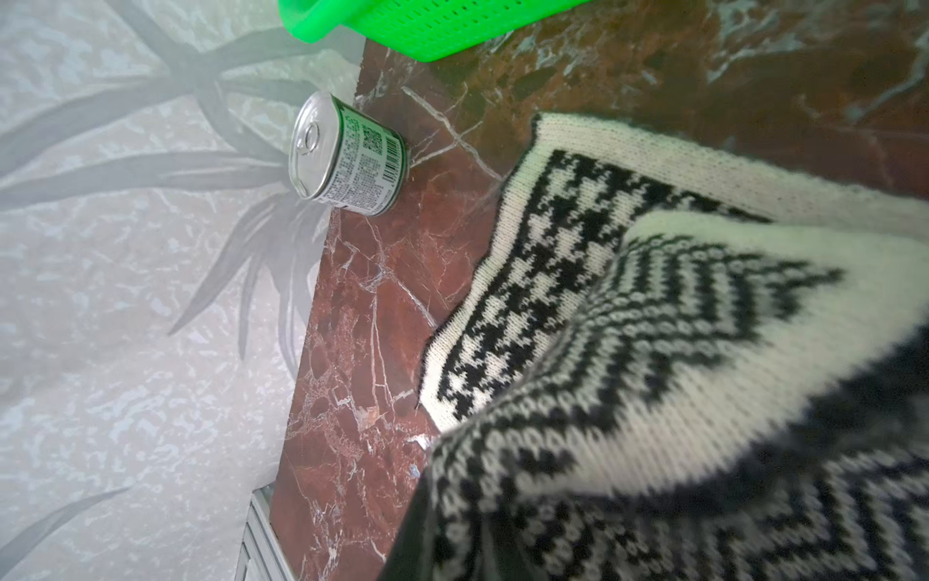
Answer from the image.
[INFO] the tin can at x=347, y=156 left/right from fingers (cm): 7.8 to the left
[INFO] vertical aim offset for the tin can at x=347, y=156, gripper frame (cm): 6.6 up
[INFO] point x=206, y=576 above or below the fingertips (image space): below
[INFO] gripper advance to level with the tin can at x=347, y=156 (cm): 18.4
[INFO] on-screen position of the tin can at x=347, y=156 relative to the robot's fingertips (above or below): above
